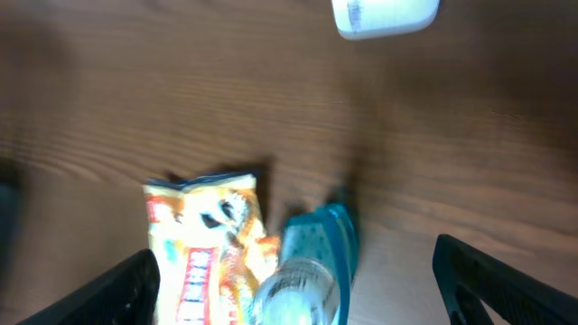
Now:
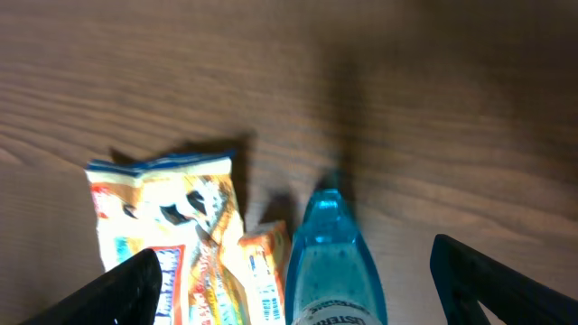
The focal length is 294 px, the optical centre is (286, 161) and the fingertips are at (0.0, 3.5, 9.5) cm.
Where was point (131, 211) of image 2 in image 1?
[177, 217]
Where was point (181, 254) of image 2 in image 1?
[214, 253]
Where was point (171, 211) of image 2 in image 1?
[207, 218]
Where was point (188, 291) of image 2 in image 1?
[218, 284]
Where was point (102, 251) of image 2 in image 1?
[153, 249]
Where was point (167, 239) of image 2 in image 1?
[205, 242]
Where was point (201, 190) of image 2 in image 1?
[231, 200]
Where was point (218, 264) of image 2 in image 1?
[242, 264]
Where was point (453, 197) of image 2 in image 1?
[447, 212]
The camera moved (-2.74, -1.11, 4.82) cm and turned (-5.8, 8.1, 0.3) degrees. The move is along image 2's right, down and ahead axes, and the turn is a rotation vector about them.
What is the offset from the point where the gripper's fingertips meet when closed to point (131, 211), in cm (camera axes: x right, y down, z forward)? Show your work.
Match in image 1: (177, 217)
Lens distortion: small
Corrected for the turn = (177, 217) rotated by (5.8, -8.1, -0.3) degrees = (129, 190)
Shift in y = 190 - 211 = -21 px
Pixels from centre = 190 - 161 = 29 px
Depth = (focal length * move down - pixels from centre * move ahead) / shift = (294 * (-1.11) - 29 * 4.82) / (-21) = (-326.34 - 139.78) / (-21) = -466.12 / (-21) = 22.2 cm
Right of the camera = (x - centre x) * depth / focal length = (131 - 286) * 22.2 / 294 = -11.7 cm
Down from the camera = (y - centre y) * depth / focal length = (211 - 161) * 22.2 / 294 = 3.8 cm
From the fingertips = (right, down, depth) - fingertips = (-11.7, 3.8, 22.2) - (0.0, 3.5, 9.5) = (-11.7, 0.3, 12.7) cm
If I closed now, would that point be between the fingertips? no
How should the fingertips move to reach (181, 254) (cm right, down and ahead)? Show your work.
Match in image 1: (214, 253)
Lens distortion: small
Corrected for the turn = (214, 253) rotated by (5.8, -8.1, -0.3) degrees = (171, 225)
Shift in y = 225 - 254 = -29 px
Pixels from centre = 225 - 161 = 64 px
Depth = (focal length * move down - pixels from centre * move ahead) / shift = (294 * (-1.11) - 64 * 4.82) / (-29) = (-326.34 - 308.48) / (-29) = -634.82 / (-29) = 21.9 cm
Right of the camera = (x - centre x) * depth / focal length = (181 - 286) * 21.9 / 294 = -7.8 cm
Down from the camera = (y - centre y) * depth / focal length = (254 - 161) * 21.9 / 294 = 6.9 cm
From the fingertips = (right, down, depth) - fingertips = (-7.8, 6.9, 21.9) - (0.0, 3.5, 9.5) = (-7.8, 3.4, 12.4) cm
If I closed now, would that point be between the fingertips? no
